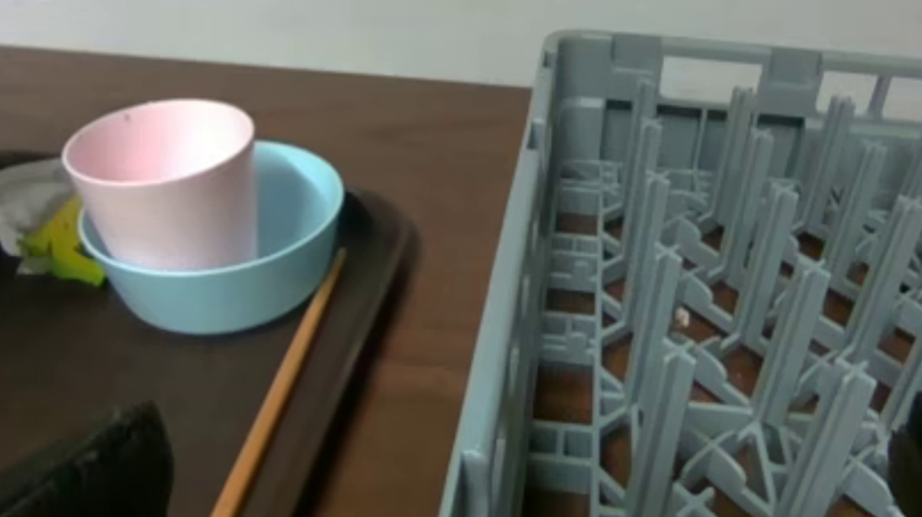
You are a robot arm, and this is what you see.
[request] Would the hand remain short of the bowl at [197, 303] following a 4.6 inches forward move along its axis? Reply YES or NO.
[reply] YES
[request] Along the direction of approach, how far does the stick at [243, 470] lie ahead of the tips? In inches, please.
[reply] 5.4 inches from the fingertips.
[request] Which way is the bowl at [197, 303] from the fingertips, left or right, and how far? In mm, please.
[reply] For the bowl at [197, 303]: 142 millimetres to the left.
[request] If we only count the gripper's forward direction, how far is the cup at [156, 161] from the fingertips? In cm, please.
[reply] Roughly 24.8 centimetres.
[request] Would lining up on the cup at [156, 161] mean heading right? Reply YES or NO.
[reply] NO
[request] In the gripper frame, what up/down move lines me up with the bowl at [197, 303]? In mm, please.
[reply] The up/down move of the end effector in its own frame that lines it up with the bowl at [197, 303] is 109 millimetres down.
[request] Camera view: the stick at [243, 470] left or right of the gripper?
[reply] Left, no doubt.
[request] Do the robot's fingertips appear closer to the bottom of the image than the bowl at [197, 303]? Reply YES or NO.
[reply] YES.
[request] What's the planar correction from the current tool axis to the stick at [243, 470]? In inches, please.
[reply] In the tool frame, pointing the fingers straight at the stick at [243, 470] calls for a shift of 4.1 inches to the left and 5.5 inches down.
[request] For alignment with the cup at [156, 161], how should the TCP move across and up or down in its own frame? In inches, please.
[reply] To line the gripper up with the cup at [156, 161] in its own frame, it should move 6.8 inches to the left and 2.4 inches down.
